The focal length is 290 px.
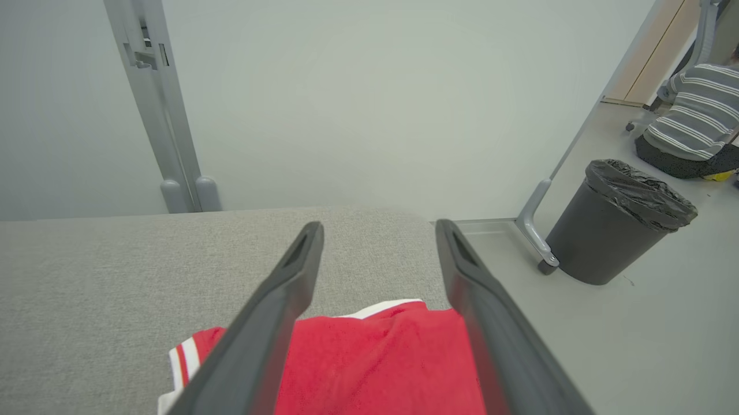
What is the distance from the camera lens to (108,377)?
204mm

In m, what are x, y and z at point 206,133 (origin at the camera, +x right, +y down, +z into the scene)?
(-0.327, -0.147, 0.566)

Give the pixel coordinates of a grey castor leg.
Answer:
(531, 233)

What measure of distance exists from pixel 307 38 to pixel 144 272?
454 millimetres

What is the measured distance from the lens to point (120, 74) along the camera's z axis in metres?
0.462

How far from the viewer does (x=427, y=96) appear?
2.139 feet

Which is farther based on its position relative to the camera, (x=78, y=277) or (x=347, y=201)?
(x=347, y=201)

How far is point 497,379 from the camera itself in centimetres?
6.1

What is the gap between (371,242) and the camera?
1.260ft

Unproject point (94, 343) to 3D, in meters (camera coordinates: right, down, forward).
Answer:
(-0.224, 0.111, 0.220)

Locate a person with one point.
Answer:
[690,127]

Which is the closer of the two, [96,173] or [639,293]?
[96,173]

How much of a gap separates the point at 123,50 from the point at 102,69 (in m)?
0.050

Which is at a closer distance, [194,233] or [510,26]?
[194,233]

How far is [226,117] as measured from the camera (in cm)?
55.9

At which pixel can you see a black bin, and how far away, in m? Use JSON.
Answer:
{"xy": [612, 236], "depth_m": 0.812}

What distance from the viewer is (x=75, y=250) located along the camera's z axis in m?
0.289

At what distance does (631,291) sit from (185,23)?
4.580 ft

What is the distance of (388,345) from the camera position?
0.664 feet

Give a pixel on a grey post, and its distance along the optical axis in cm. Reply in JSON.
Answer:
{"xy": [153, 104], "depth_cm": 50.6}

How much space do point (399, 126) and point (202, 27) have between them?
42.2 centimetres
